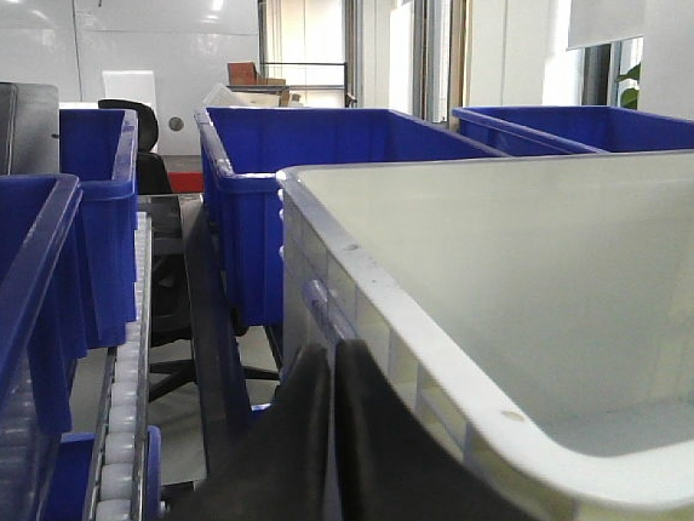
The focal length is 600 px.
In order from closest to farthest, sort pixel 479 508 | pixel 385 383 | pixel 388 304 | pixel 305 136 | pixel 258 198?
pixel 479 508 < pixel 385 383 < pixel 388 304 < pixel 258 198 < pixel 305 136

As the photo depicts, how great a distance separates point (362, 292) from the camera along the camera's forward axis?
0.229 m

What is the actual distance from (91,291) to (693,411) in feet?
1.724

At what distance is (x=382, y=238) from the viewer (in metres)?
0.419

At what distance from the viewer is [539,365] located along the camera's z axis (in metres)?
0.489

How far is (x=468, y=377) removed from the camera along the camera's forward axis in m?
0.176

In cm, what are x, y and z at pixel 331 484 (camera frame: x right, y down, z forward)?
(-0.6, 8.0, 22.0)

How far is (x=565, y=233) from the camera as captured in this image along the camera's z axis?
0.462 meters

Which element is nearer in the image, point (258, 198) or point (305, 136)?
point (258, 198)

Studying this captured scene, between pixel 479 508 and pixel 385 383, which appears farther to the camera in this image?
pixel 385 383

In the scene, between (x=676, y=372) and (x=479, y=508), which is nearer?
(x=479, y=508)

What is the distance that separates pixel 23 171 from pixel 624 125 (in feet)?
3.307

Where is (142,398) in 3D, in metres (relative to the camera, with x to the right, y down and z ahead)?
(-0.181, 0.121, 0.532)

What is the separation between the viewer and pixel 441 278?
0.444 meters

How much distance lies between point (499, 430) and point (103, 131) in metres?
1.025

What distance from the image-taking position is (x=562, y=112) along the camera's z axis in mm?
1161

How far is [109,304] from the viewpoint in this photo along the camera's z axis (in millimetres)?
560

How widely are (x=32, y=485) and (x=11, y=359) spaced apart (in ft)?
0.501

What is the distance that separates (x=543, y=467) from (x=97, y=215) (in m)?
0.463

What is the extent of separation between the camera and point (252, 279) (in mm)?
623

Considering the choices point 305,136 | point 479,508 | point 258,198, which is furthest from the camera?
point 305,136

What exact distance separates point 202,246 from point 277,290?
0.239m

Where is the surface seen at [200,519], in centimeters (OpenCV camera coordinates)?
(-1.5, 2.7, 6.4)
